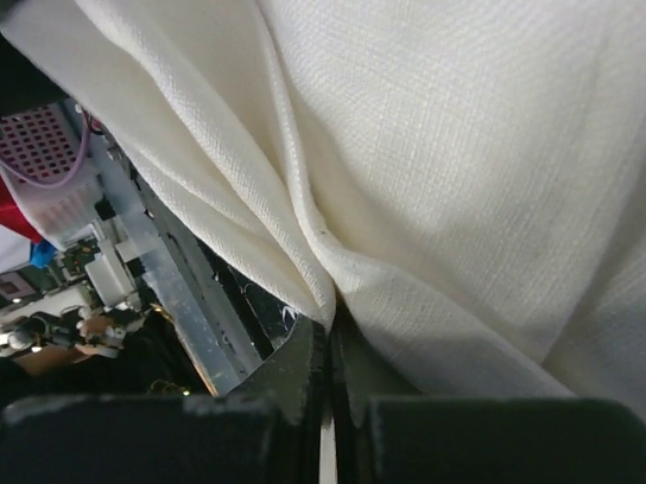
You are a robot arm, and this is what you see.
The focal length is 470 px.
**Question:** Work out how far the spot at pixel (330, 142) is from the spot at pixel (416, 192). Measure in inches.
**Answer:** The real-world distance between the spot at pixel (330, 142) and the spot at pixel (416, 192) is approximately 1.0 inches.

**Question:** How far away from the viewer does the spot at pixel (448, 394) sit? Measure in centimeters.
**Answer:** From the lens, the spot at pixel (448, 394) is about 9.2 centimeters away.

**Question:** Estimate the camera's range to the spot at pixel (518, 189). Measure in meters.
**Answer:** Looking through the camera, the spot at pixel (518, 189) is about 0.066 meters away.

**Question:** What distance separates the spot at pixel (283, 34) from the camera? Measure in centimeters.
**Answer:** The depth of the spot at pixel (283, 34) is 9.6 centimeters.

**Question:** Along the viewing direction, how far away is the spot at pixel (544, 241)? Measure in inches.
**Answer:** The depth of the spot at pixel (544, 241) is 2.6 inches.

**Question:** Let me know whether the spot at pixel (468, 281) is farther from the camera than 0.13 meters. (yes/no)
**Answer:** No

